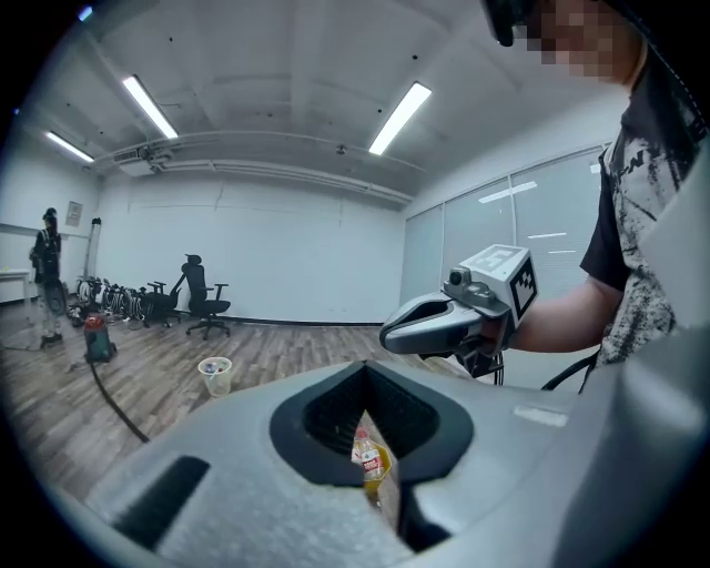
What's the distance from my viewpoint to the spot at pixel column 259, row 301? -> Roughly 277 cm from the viewpoint.
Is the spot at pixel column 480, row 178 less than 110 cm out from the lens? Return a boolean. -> false
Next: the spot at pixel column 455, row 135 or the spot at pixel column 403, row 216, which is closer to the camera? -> It looks like the spot at pixel column 455, row 135 is nearer.
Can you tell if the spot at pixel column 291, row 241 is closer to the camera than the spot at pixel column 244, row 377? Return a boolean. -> false
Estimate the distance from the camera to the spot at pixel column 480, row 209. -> Looks like 188 cm.
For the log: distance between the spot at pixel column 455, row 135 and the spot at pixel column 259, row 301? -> Somewhere around 446 cm.
